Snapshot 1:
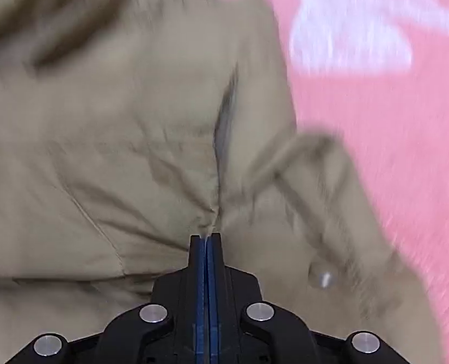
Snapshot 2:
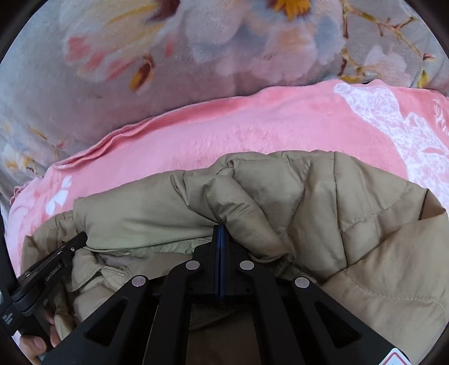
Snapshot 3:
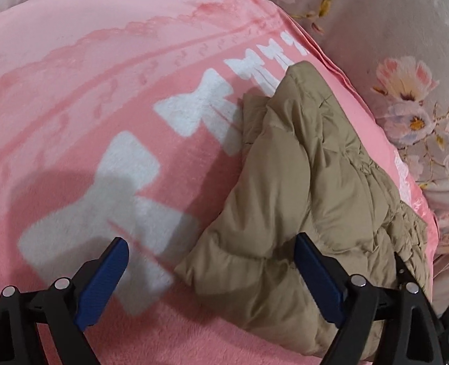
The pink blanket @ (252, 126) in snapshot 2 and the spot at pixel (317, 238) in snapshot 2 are 12.7 cm apart.
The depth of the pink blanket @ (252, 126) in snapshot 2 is 16.8 cm.
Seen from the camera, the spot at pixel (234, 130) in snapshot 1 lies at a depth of 16.7 cm.
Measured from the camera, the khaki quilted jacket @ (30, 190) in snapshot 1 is 17.1 cm away.
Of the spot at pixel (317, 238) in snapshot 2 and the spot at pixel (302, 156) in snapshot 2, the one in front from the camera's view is the spot at pixel (317, 238) in snapshot 2.
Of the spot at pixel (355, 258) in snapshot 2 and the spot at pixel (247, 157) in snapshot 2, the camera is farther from the spot at pixel (247, 157) in snapshot 2.
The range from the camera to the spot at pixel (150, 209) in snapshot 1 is 15.7 cm.
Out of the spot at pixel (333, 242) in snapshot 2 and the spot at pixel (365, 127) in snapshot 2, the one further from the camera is the spot at pixel (365, 127) in snapshot 2.
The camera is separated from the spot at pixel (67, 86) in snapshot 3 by 13.6 cm.
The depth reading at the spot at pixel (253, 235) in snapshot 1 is 14.7 cm.
